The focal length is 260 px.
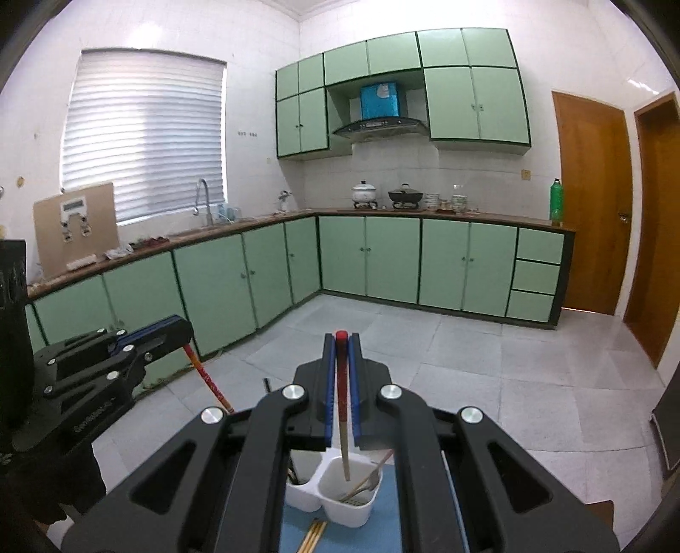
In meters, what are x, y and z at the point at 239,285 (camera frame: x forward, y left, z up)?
(1.595, 0.659, -0.046)

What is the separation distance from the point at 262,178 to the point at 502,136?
2125 millimetres

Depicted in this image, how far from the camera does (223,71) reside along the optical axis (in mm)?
1616

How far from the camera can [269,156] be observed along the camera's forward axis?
2349mm

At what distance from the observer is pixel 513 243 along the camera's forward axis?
59.09 inches

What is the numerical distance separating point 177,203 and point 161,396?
1.369 m

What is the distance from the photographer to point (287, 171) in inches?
102.51

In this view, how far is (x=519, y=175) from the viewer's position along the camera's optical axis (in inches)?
67.47

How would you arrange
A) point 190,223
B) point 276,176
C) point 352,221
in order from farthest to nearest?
point 276,176
point 352,221
point 190,223

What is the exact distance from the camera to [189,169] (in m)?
1.671

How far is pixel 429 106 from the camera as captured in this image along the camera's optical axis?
5.128ft

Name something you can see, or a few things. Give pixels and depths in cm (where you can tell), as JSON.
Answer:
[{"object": "blue mat", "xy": [382, 531]}, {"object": "metal utensil", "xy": [365, 480], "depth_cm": 24.8}]

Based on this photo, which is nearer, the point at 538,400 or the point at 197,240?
the point at 538,400

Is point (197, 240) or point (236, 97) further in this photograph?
point (236, 97)

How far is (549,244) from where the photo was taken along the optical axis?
1354 millimetres

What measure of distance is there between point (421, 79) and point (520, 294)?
1.900 metres

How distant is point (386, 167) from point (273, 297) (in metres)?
1.587

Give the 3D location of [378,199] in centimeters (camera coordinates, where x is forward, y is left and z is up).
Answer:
(247.1, -36.1, 77.4)
